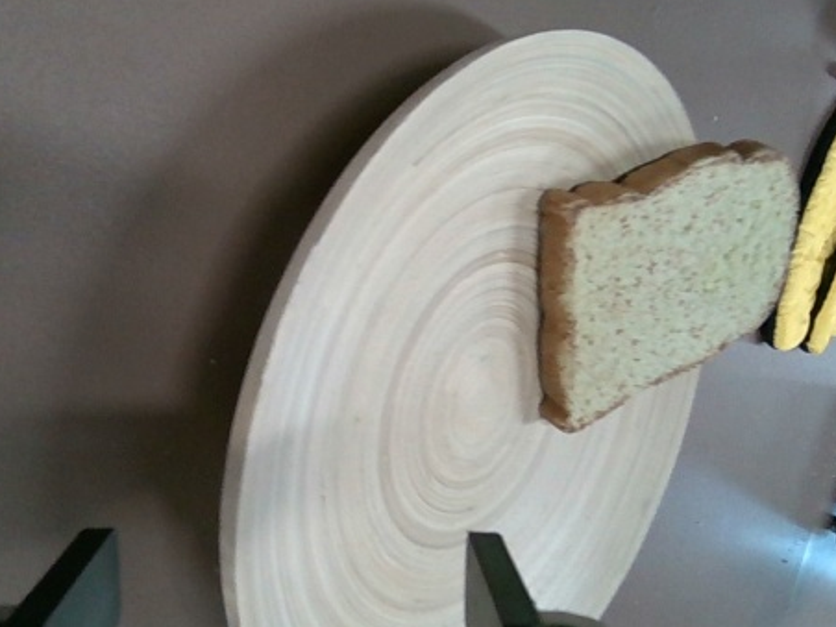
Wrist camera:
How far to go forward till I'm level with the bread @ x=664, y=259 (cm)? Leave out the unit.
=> 16.6
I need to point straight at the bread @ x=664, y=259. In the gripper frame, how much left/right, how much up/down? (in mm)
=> 159 right / 72 up
